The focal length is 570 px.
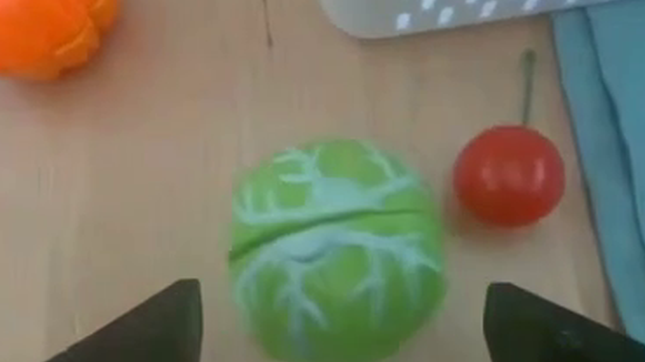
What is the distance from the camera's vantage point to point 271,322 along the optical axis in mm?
112

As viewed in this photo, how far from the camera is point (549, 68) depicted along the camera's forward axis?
16.3 centimetres

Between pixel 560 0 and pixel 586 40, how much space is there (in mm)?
14

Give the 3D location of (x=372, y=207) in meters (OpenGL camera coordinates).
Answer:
(0.009, -0.005, -0.112)

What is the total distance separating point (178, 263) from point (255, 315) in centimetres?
4.6

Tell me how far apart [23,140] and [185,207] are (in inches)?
2.23

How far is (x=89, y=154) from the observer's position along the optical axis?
0.16m

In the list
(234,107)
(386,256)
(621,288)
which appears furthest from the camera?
(234,107)

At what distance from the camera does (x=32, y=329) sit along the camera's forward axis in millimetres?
148

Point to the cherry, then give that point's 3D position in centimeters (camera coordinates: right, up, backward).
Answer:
[509, 178], at (4.4, 0.0, -13.7)

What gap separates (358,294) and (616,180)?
0.08 metres

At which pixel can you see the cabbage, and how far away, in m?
[337,251], 0.108 m

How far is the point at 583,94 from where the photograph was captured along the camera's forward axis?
0.16 metres

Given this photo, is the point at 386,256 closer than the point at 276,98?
Yes

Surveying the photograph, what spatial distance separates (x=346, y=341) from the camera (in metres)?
0.11

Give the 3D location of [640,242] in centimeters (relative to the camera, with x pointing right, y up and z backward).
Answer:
(7.9, -1.6, -14.5)

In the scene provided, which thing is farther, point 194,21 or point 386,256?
point 194,21

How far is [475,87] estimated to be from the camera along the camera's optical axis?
0.534ft

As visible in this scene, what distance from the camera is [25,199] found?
16.1 centimetres
